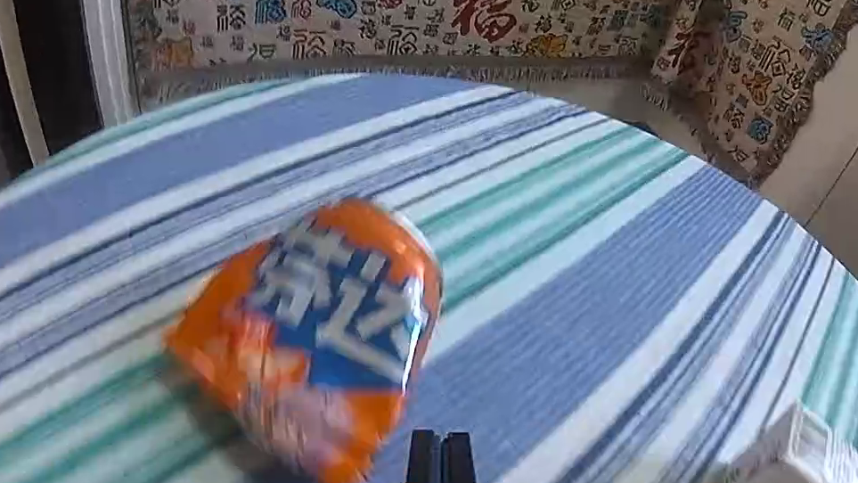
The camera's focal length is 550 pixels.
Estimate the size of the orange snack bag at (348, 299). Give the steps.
Real size ~ 8.2 cm
Edges: (244, 433), (408, 223)
Size in pixels = sqrt((408 - 244)**2 + (433 - 223)**2) = 266 px
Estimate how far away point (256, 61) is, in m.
0.68
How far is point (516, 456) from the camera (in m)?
0.18
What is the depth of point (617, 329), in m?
0.23
